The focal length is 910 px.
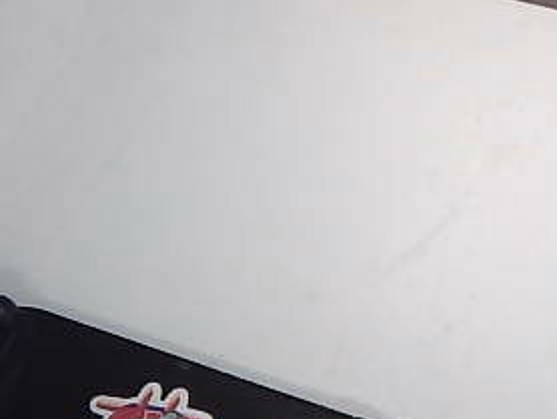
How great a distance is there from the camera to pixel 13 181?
1.241 ft

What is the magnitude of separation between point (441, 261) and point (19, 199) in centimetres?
16.7

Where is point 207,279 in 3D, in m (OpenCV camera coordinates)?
(-0.026, 0.026, 0.344)

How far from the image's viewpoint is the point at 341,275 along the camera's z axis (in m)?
0.335

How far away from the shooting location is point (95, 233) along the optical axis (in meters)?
0.361

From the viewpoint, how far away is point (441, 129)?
356mm

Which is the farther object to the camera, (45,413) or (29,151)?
(29,151)

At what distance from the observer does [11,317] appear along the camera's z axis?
31.5 centimetres

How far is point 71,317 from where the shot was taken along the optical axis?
347mm

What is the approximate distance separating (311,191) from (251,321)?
0.185ft

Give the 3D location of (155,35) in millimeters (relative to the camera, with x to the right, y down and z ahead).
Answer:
(-51, -73, 400)

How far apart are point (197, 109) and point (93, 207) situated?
57 mm

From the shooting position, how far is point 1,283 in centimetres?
35.8

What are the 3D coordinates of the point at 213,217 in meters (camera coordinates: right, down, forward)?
(-0.025, 0.003, 0.355)

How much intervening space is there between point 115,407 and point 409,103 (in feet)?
0.533

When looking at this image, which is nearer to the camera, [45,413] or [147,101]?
[45,413]

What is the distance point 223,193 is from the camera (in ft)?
1.179

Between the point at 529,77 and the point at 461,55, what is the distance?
2.9 cm

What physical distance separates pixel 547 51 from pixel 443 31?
0.044 meters

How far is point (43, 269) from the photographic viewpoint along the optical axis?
35.8cm
